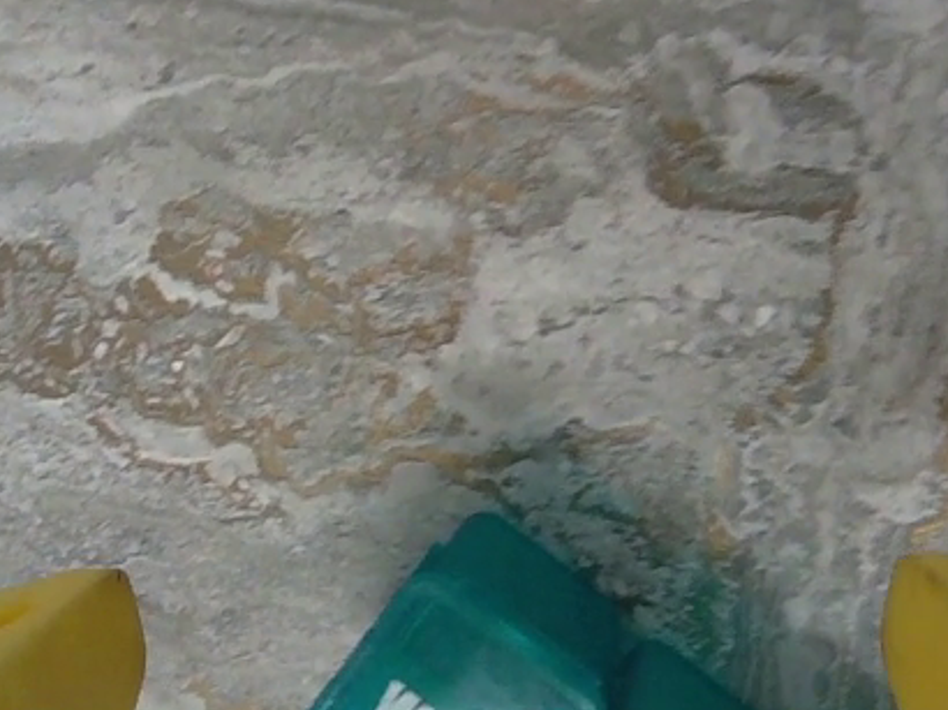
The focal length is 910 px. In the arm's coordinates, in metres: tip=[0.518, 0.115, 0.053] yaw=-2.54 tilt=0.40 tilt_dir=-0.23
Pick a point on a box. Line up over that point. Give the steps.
Box: pixel (523, 706)
Where the gripper would land: (577, 483)
Gap right in the picture ≈ -0.003 m
Gap up in the picture ≈ -0.020 m
Picture right, in the arm's axes = (cos(yaw), sin(yaw)) = (cos(-2.54), sin(-2.54)) = (-0.824, -0.566)
Picture up, in the arm's axes = (-sin(yaw), cos(yaw)) = (0.566, -0.824)
Move = gap right · picture right + gap up · picture up = -0.003 · (-0.824, -0.566) + (-0.020) · (0.566, -0.824) = (-0.009, 0.018) m
Goal = tip + move = (0.518, 0.115) + (-0.009, 0.018) = (0.509, 0.133) m
Distance to move = √((-0.009)² + 0.018²) = 0.02012 m
Lined up already (within 0.02 m)? 0.02012 ≥ 0.02, so no
